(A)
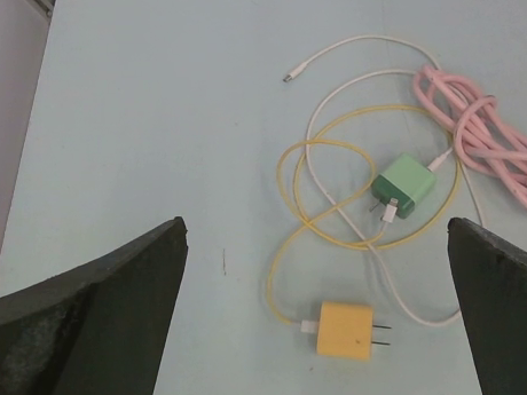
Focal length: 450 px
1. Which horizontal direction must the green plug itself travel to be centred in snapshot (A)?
left
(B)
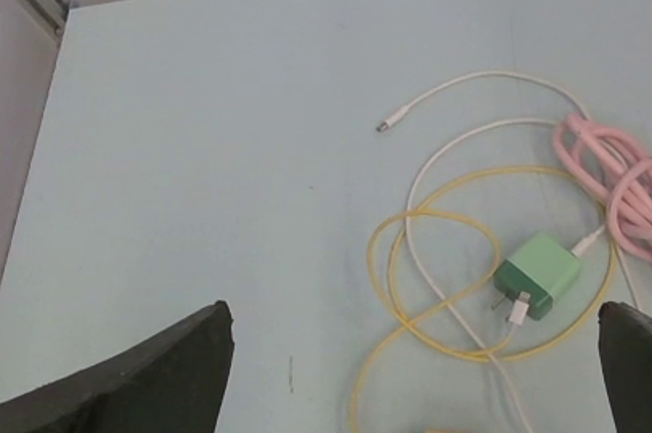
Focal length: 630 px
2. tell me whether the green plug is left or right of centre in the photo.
right
